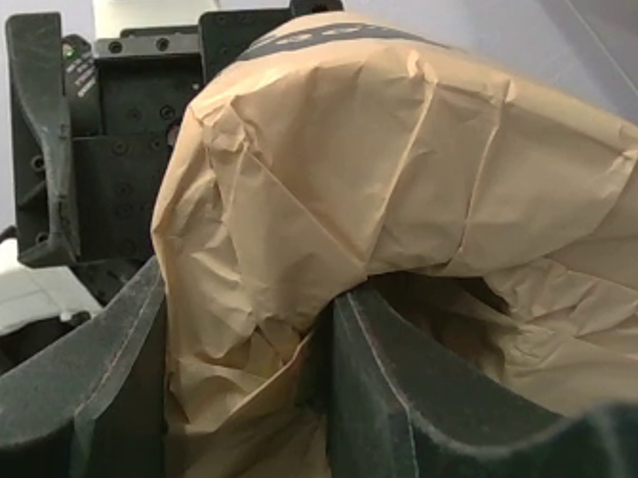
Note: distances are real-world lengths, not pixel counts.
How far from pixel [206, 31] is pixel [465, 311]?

8.1 inches

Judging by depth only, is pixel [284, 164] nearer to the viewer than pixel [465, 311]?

Yes

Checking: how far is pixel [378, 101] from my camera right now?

4.6 inches

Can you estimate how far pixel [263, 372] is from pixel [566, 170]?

2.2 inches

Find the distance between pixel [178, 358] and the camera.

4.5 inches

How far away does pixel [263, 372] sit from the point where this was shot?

4.7 inches

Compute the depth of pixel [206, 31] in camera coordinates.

11.9 inches

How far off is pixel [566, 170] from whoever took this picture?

4.7 inches

